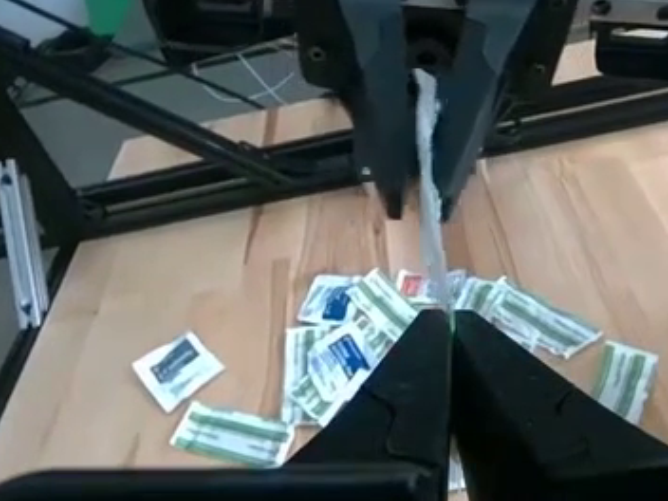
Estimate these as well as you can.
Operator: If the green-striped bandage packet at (x=627, y=363) started tipping sideways toward the green-and-white strip packet at (x=378, y=300), which side of the green-striped bandage packet at (x=627, y=363), right or left as the camera sees it, would need a brace?
Robot: left
Operator: After rotating the picture a whole turn, is the green-striped bandage packet at (x=627, y=363) on the left or right of the green-and-white strip packet at (x=378, y=300)?
Robot: right
